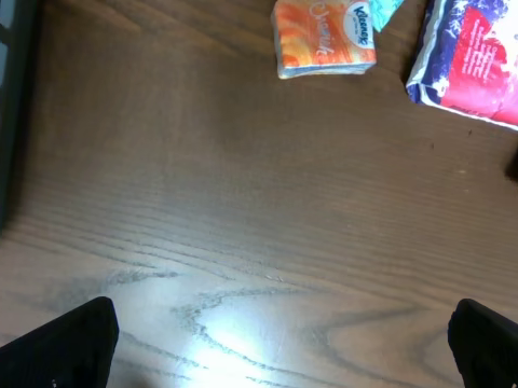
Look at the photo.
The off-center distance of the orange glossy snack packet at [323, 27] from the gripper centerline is 1.2 in to the right.
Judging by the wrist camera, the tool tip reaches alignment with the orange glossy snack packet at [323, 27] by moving up.
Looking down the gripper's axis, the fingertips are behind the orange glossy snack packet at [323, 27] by 8.4 in.
